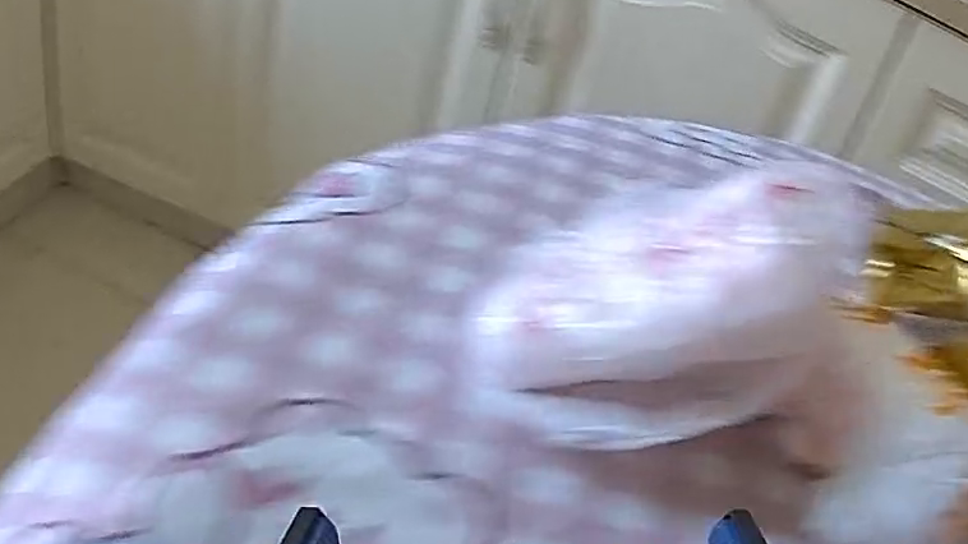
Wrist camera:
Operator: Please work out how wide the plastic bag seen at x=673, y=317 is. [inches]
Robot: 2.8
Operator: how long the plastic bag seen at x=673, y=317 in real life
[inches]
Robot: 4.4
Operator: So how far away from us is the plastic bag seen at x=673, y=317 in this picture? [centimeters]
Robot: 20.1
